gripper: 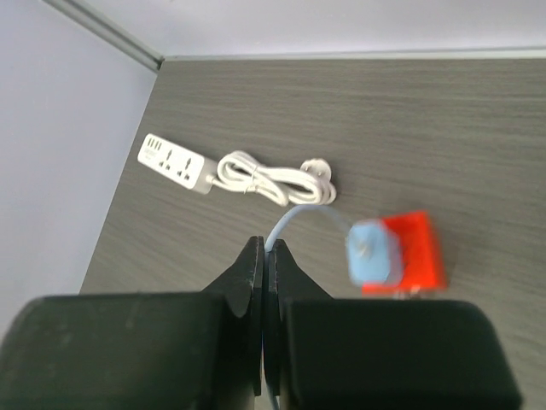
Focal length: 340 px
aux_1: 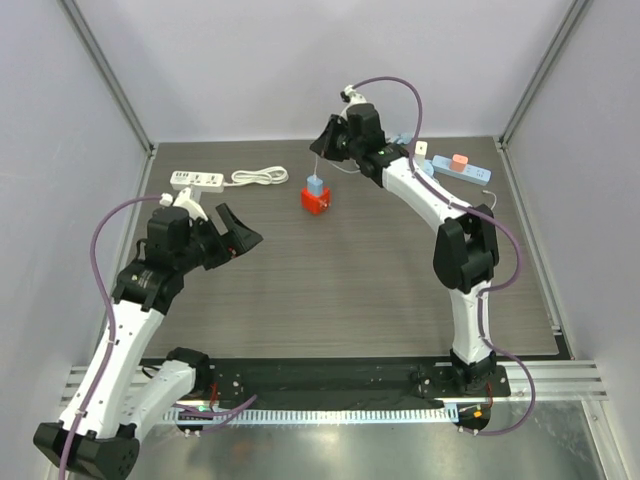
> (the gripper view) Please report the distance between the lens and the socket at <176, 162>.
19 inches.
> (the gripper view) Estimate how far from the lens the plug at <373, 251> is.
8 inches.
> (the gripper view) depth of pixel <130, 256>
22 inches.
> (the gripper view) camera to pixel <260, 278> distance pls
4 inches.
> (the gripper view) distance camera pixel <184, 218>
19 inches.
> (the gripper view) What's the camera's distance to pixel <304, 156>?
16 inches.
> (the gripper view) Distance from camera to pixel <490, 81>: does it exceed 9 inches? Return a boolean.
True
